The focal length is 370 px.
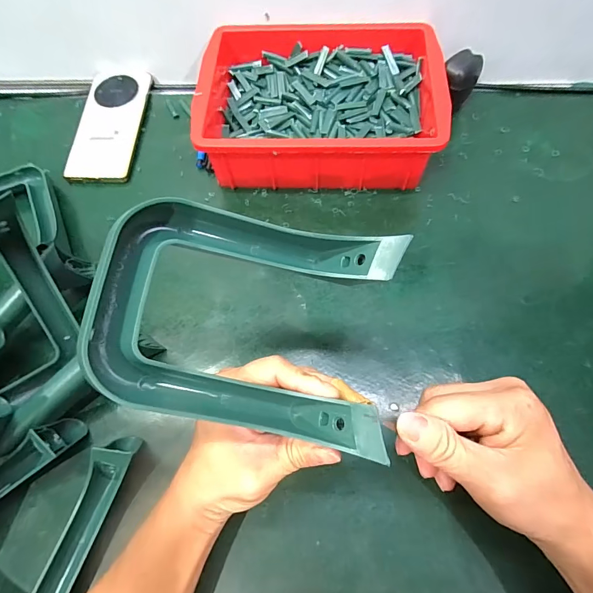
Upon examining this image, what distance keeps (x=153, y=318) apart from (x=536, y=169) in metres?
0.434

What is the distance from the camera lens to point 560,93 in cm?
44.6

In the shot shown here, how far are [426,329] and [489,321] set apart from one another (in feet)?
0.196

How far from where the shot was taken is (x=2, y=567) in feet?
0.923

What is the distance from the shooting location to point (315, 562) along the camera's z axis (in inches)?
10.77

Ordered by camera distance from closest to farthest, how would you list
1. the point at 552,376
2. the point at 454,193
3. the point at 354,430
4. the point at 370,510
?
the point at 354,430 < the point at 370,510 < the point at 552,376 < the point at 454,193

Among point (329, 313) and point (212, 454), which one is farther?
point (329, 313)

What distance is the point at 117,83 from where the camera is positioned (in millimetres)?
465

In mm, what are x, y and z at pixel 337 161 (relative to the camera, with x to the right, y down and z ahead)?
(41, -137, 374)

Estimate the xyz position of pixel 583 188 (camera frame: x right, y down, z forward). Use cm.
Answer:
(30.4, -11.5, 39.2)

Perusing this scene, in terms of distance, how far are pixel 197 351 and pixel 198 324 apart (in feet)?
0.088

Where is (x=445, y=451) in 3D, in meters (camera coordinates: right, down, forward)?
(0.080, 0.083, 0.199)

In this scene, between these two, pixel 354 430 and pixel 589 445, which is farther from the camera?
pixel 589 445

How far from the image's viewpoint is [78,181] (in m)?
0.431

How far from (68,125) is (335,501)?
520 mm

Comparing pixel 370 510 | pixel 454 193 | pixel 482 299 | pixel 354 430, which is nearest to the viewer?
pixel 354 430

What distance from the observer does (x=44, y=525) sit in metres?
0.292

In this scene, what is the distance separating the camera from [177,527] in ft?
0.746

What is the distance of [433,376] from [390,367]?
0.038 m

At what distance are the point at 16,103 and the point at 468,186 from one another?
573mm

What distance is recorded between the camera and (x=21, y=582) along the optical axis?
10.86 inches

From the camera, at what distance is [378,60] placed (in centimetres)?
42.1
